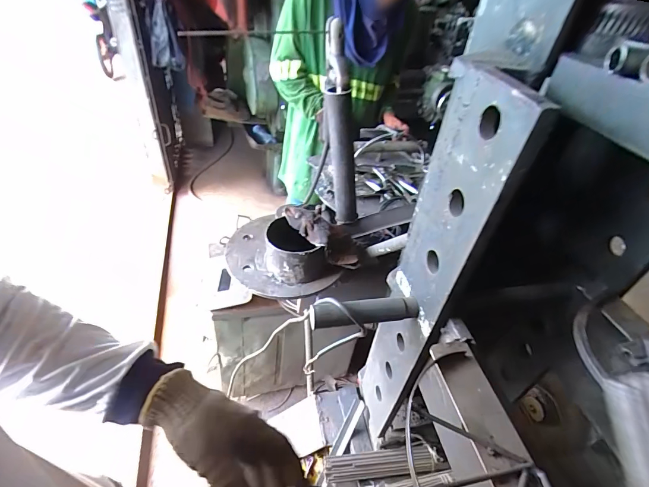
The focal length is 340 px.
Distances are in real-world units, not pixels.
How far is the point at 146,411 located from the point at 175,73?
2.075m

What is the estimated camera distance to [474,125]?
355 mm

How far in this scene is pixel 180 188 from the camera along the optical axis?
2.306m

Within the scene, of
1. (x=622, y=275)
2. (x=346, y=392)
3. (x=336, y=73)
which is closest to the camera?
(x=622, y=275)

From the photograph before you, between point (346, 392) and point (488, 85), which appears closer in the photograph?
point (488, 85)

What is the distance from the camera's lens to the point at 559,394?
126.3cm

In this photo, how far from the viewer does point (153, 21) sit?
5.429 feet

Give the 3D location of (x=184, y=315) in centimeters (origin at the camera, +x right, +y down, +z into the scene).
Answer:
(-77.2, 39.8, 188.3)

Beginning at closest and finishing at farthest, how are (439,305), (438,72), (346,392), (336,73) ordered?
(439,305) → (336,73) → (346,392) → (438,72)

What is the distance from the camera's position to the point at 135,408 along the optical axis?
34.9 centimetres

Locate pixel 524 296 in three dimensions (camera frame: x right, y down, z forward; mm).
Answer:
(321, 85, 549)

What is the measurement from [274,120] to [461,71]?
1.825m

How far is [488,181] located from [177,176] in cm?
267.8

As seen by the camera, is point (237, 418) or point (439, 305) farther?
point (439, 305)

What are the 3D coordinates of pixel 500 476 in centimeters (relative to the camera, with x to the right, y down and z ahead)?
(15.9, 21.1, 30.8)

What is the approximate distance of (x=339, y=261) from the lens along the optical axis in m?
0.613

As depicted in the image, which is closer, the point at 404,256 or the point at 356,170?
the point at 404,256

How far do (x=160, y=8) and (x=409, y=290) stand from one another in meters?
1.895

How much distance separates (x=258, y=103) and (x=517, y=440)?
2.066 meters

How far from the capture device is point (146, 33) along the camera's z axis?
1.713 m

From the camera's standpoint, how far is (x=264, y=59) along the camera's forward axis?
1659 mm

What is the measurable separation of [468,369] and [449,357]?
0.024 metres

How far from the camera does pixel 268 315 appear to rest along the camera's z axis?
3.248 ft
